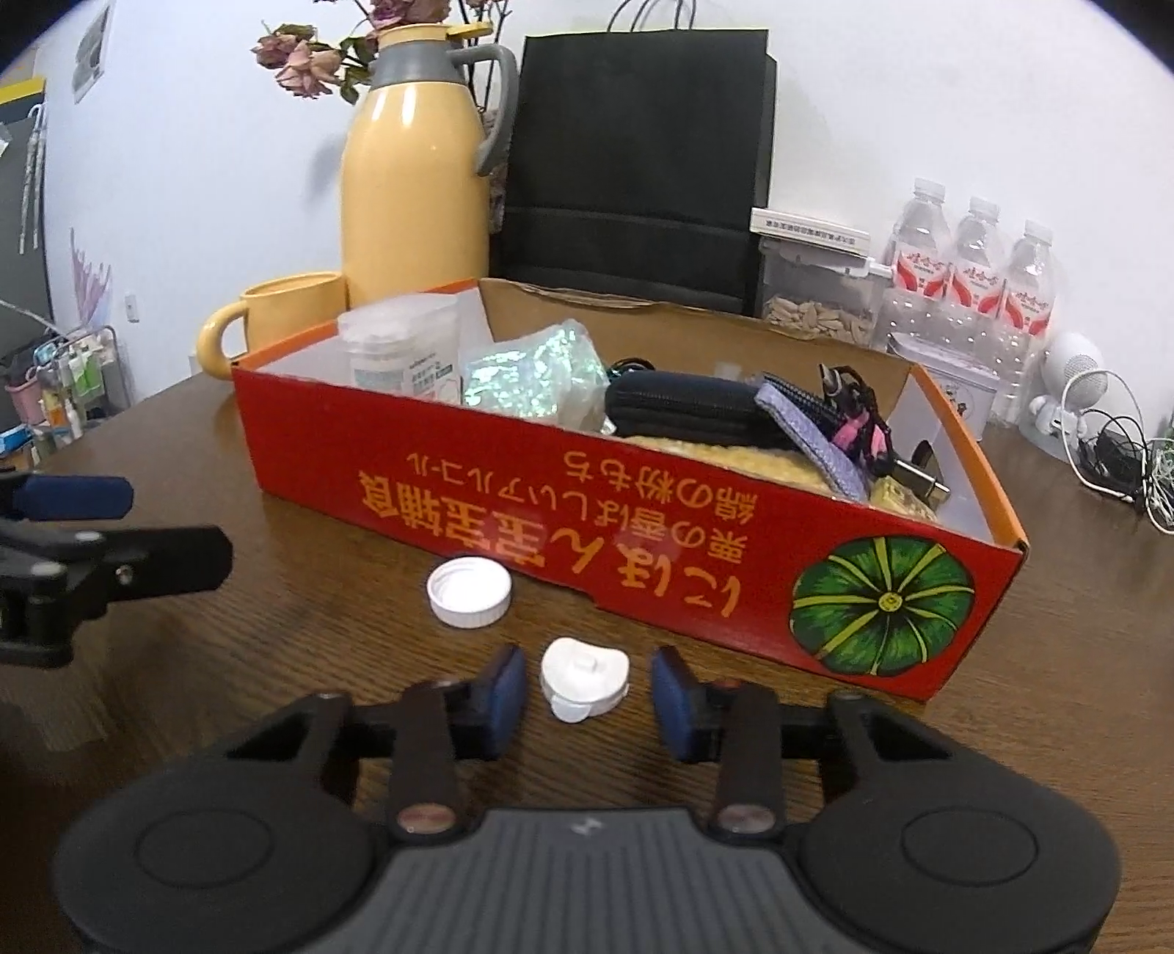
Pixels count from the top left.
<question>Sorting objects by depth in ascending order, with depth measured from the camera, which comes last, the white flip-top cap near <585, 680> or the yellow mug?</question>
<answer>The yellow mug.</answer>
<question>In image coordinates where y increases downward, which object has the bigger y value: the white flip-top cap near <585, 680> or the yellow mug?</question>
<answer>The white flip-top cap.</answer>
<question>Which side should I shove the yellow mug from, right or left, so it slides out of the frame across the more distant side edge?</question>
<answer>Left.</answer>
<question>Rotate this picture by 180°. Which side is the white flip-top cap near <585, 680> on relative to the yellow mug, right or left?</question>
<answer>Left.</answer>
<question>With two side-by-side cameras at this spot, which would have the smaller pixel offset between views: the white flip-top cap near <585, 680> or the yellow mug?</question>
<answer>The yellow mug.</answer>
